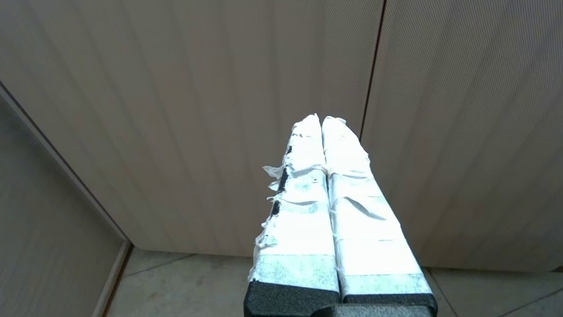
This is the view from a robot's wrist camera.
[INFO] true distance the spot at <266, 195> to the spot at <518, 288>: 0.589 metres
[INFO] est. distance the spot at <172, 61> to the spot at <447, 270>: 0.704 metres
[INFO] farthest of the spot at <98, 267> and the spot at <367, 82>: The spot at <98, 267>
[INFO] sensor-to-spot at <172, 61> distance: 0.374 metres
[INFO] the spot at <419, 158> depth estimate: 0.458 metres
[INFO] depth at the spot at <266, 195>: 0.561 metres
